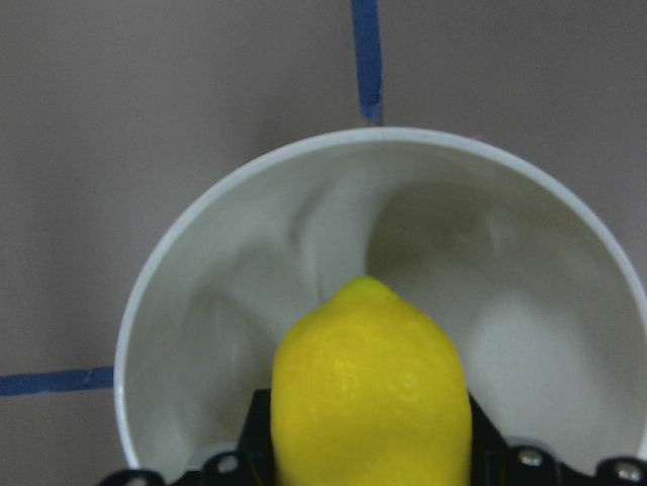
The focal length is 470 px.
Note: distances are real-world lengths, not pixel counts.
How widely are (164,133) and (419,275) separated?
121 millimetres

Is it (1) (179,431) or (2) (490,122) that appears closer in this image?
(1) (179,431)

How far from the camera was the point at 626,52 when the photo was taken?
17.8cm

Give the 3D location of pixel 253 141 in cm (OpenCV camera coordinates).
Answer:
(-2.9, -4.1, 19.1)

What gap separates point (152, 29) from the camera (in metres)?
0.19

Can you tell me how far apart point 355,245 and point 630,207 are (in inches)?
4.39

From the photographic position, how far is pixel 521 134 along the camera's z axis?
0.608 ft

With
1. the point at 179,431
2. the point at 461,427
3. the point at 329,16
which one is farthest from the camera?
the point at 329,16

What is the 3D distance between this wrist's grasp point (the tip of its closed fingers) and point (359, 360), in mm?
42

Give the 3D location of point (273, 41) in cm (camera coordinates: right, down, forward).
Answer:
(-2.0, -7.9, 18.4)

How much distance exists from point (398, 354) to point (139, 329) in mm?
73

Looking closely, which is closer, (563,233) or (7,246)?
(563,233)

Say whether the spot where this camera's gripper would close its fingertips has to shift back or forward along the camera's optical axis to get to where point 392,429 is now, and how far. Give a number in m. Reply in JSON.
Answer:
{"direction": "back", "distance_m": 0.040}

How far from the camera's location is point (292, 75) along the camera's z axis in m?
0.19

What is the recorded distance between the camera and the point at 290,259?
0.20 metres

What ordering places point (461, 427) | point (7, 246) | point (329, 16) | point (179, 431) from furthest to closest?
point (7, 246)
point (329, 16)
point (179, 431)
point (461, 427)

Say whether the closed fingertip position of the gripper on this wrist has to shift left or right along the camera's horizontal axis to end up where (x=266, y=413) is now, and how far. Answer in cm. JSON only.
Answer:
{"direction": "left", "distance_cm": 2.9}

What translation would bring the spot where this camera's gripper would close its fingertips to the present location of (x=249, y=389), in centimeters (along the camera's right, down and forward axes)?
(-4.2, 0.0, 2.6)

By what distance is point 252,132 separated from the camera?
0.626ft

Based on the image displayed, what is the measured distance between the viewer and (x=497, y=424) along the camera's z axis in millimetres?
181

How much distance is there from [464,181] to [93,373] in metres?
0.18

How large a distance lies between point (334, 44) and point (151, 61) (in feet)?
0.24

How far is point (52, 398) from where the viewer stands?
218 mm

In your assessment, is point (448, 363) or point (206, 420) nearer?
point (448, 363)

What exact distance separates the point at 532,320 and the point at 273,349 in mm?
101

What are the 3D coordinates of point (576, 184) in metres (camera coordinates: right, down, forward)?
(0.100, -0.023, 0.188)

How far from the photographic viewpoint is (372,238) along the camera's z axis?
194mm
